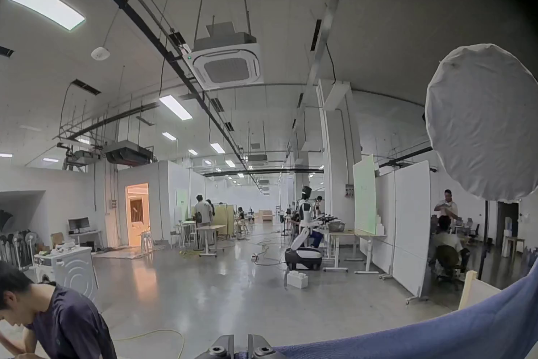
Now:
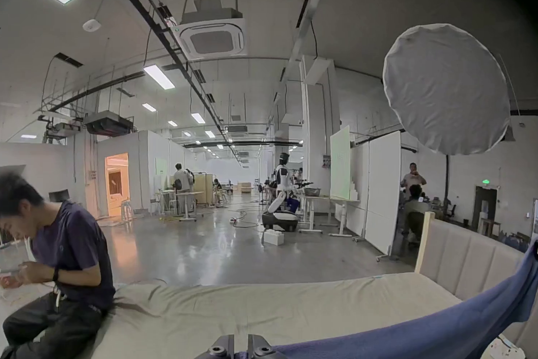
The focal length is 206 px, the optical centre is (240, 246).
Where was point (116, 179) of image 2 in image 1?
[138, 206]
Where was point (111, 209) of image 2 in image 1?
[131, 239]
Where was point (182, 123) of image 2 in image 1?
[202, 151]
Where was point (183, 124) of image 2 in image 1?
[204, 152]
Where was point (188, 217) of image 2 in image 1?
[209, 252]
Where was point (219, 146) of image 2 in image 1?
[240, 174]
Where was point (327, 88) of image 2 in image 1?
[346, 113]
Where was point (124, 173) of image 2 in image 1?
[145, 201]
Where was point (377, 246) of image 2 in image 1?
[406, 286]
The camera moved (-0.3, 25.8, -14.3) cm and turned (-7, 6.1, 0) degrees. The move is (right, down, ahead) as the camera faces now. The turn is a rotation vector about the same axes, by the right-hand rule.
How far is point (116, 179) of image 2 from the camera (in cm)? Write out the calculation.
In image 1: (138, 206)
Lens distortion: too large to triangulate
Depth by eye ≈ 624.8 cm
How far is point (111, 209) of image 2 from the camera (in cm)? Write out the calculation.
In image 1: (131, 239)
Lens distortion: too large to triangulate
Depth by eye ≈ 634.0 cm
